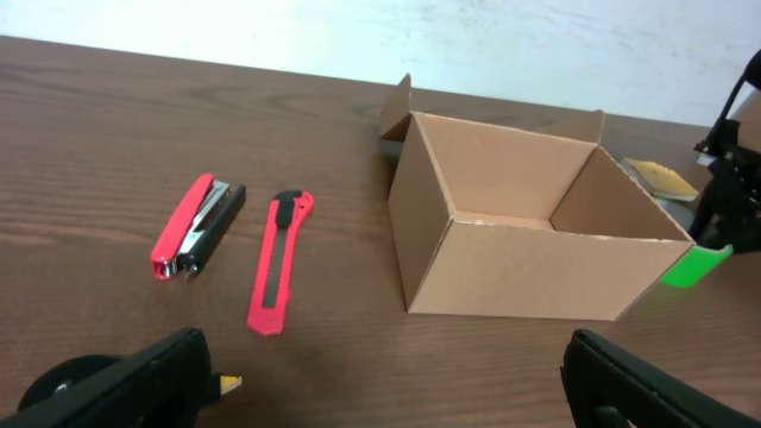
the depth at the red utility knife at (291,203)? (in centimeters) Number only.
34.1
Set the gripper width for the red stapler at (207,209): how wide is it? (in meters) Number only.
0.037
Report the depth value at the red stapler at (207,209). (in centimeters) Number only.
29.8
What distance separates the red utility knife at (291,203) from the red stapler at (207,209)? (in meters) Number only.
0.070
